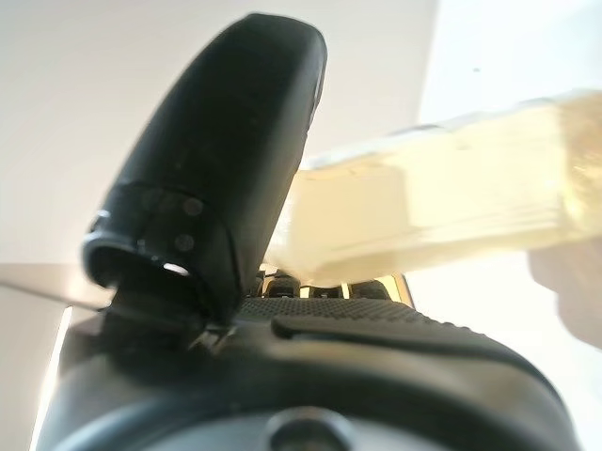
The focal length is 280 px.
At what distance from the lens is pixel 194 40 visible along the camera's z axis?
0.210 meters

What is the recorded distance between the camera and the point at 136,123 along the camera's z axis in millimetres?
266

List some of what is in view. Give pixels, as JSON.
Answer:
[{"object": "bottle", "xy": [443, 188]}]
